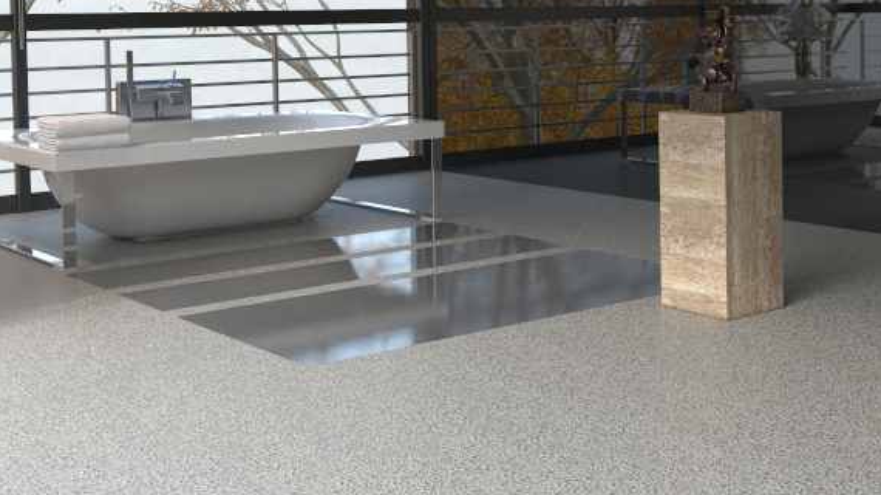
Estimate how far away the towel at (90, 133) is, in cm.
591.5
